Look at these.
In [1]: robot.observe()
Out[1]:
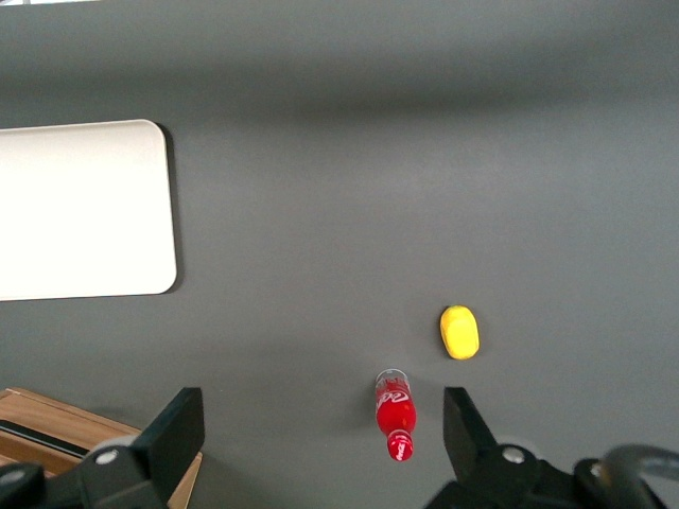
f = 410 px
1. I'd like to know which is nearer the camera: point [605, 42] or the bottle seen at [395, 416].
the bottle seen at [395, 416]
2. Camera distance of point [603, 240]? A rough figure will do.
about 61 cm
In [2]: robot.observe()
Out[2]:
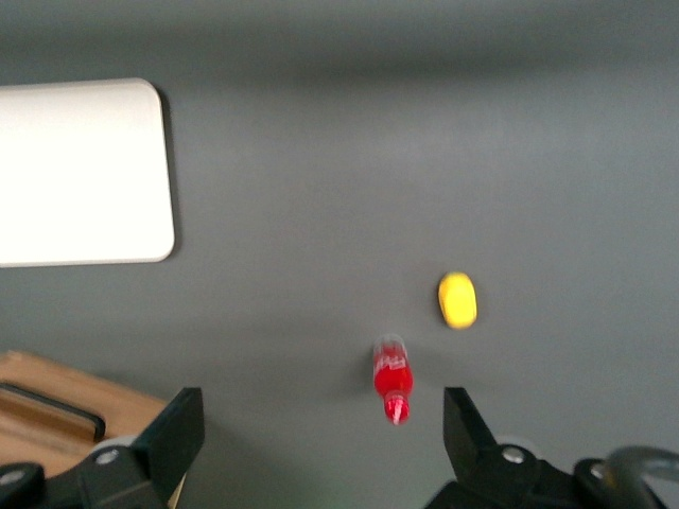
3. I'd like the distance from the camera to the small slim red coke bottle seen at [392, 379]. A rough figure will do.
about 51 cm
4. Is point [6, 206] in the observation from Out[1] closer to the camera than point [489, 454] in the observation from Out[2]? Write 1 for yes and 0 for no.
0
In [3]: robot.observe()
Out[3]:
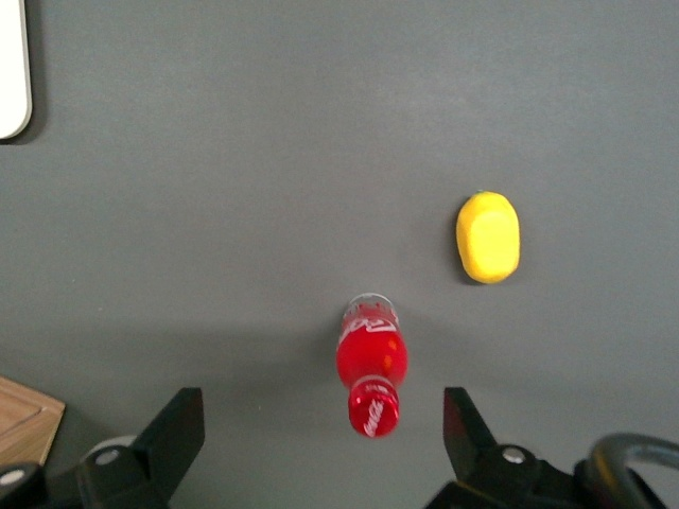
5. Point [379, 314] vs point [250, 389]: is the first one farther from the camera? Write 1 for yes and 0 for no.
0
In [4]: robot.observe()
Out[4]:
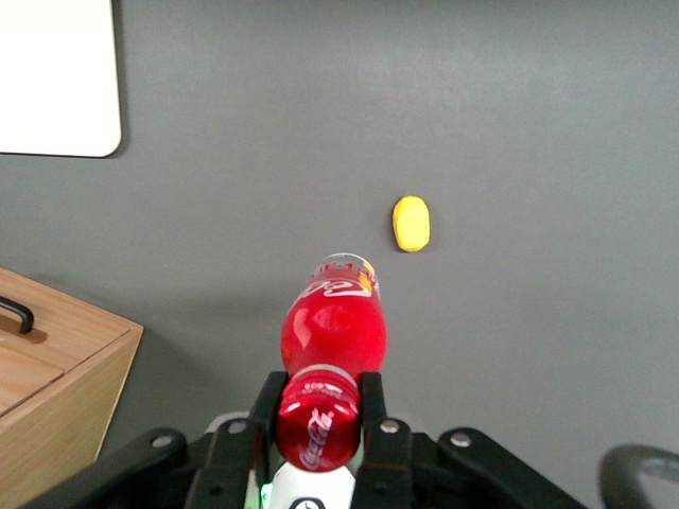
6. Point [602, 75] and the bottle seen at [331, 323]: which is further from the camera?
point [602, 75]
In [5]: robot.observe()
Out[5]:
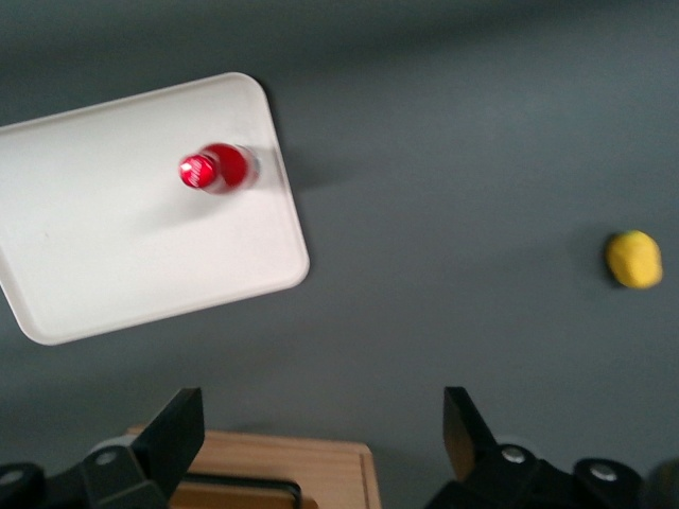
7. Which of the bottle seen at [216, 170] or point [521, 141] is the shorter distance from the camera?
the bottle seen at [216, 170]
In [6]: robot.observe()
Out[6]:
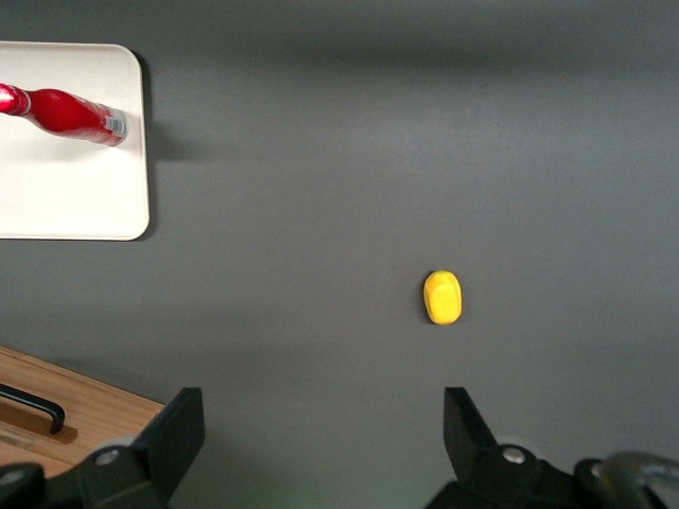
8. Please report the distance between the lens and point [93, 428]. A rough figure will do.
about 53 cm
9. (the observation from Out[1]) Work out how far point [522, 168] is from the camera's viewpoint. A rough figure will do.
about 60 cm
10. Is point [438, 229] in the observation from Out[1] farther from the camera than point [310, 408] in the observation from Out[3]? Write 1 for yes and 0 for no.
1
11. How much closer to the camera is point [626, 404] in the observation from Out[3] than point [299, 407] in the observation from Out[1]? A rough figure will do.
24 cm
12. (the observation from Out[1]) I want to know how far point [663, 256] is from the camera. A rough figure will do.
about 61 cm
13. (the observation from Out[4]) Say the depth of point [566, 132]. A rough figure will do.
about 59 cm
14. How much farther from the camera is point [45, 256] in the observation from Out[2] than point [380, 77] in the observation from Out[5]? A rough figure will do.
16 cm
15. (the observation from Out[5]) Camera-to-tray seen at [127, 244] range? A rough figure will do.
about 51 cm
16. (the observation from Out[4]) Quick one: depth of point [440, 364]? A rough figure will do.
about 67 cm
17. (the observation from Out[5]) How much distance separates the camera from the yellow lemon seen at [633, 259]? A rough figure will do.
about 53 cm
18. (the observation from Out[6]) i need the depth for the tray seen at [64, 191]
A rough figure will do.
about 58 cm
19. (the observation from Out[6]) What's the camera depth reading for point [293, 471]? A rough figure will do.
about 66 cm
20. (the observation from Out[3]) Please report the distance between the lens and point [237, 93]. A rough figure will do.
about 38 cm
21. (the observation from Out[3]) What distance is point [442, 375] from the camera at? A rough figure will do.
about 41 cm
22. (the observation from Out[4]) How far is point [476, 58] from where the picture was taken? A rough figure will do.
about 57 cm
